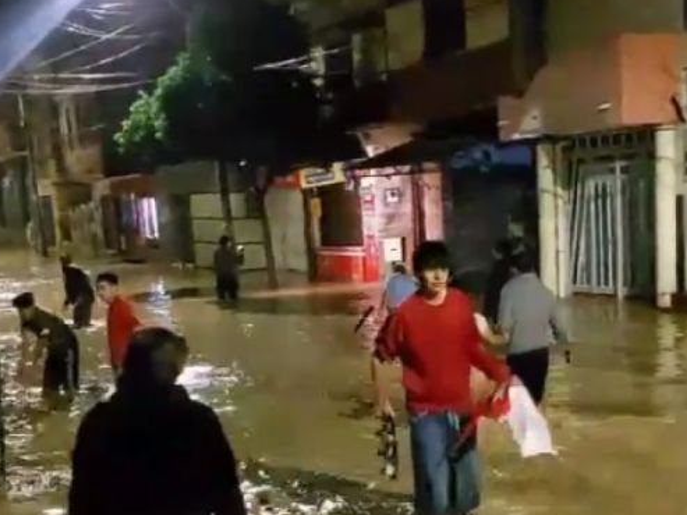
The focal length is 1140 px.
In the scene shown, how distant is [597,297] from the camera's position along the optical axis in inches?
773

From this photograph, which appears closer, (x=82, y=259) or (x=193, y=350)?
(x=193, y=350)

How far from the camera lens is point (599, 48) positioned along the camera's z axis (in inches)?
691

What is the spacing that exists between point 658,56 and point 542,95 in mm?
2470

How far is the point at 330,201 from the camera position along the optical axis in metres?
29.0

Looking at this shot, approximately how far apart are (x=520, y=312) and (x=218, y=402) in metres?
5.16

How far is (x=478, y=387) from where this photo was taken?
8.31 metres

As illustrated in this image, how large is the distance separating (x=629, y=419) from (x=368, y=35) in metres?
19.6

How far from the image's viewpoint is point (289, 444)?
9859 millimetres

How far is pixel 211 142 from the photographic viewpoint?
91.2ft

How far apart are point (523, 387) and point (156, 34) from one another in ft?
104

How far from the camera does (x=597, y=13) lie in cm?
1954

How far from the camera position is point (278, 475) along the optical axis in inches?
344

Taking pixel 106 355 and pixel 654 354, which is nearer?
pixel 654 354

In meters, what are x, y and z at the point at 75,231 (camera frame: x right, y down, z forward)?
(-11.70, -1.11, 51.12)

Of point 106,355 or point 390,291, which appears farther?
point 106,355

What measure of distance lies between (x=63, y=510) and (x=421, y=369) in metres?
3.31

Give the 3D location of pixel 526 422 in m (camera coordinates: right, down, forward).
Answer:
(1.16, 1.05, 7.19)

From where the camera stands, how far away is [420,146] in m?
22.9

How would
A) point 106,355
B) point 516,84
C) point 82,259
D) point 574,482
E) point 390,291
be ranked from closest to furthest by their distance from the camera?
point 574,482, point 390,291, point 106,355, point 516,84, point 82,259

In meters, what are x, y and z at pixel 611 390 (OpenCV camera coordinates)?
(2.68, 1.33, 11.29)

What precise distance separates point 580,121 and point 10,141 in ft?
154

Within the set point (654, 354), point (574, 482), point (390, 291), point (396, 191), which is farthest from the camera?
point (396, 191)
